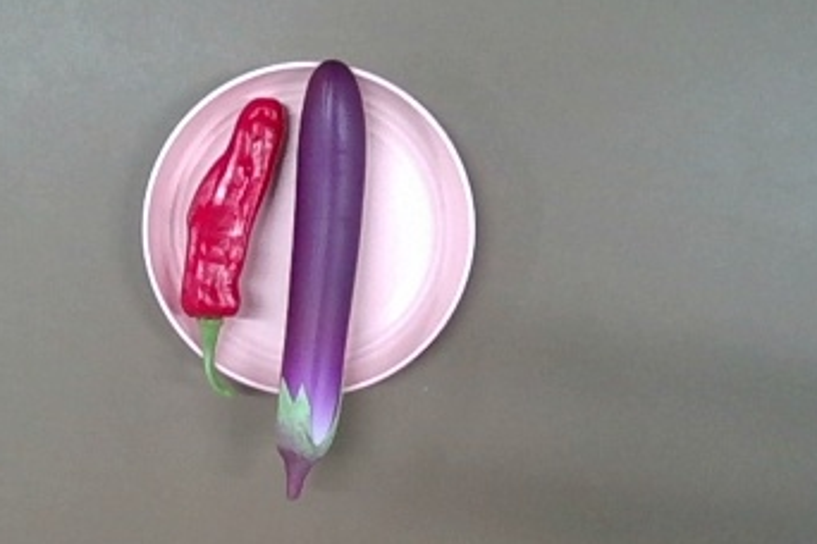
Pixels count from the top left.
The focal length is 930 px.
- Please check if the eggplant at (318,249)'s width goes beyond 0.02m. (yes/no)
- yes
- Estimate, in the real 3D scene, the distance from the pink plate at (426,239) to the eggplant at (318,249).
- 0.075m
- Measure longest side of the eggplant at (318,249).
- 0.236m
